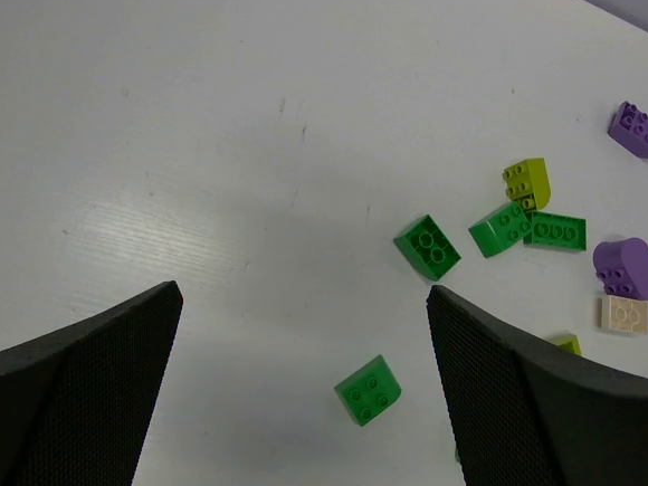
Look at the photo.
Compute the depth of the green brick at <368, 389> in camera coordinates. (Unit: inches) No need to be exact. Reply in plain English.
Somewhere near 13 inches.
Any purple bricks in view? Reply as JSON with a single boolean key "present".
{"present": true}
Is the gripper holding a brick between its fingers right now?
No, it's empty.
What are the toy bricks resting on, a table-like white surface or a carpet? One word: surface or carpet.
Surface
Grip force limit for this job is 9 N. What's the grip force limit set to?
9 N
